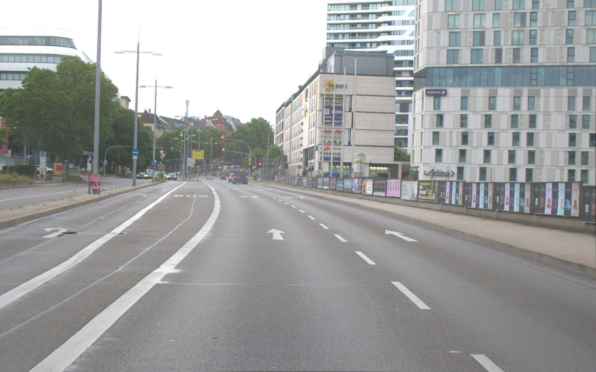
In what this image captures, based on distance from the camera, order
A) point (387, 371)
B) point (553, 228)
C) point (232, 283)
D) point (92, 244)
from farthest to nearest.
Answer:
point (553, 228) > point (92, 244) > point (232, 283) > point (387, 371)

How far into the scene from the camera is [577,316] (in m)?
12.5

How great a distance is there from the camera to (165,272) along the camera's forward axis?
17205 millimetres

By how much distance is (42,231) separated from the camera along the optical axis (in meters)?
28.2

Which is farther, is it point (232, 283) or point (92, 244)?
point (92, 244)

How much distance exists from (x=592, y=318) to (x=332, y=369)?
15.0 feet

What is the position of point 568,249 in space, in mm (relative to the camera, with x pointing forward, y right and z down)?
(22016, 5635, 1376)

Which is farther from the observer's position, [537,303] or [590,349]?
[537,303]

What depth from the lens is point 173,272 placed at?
17184 mm

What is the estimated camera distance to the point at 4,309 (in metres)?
12.1

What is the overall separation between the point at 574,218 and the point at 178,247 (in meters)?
10.7

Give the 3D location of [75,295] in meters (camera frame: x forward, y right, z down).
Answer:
(13.55, -2.81, 1.43)

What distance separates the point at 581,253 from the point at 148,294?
1020 centimetres

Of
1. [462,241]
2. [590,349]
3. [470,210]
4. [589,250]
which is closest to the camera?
[590,349]

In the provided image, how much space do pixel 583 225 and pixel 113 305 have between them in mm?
17044

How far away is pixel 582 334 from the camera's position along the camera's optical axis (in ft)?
35.3

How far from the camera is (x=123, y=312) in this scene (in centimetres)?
1188

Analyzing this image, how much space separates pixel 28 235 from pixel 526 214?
568 inches

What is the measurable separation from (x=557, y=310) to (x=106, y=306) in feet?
17.7

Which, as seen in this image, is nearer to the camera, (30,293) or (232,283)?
(30,293)

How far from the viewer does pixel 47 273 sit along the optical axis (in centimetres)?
1650

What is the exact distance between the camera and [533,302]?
13.6m

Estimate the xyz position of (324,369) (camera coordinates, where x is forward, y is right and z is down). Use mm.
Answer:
(8608, 234, 1511)
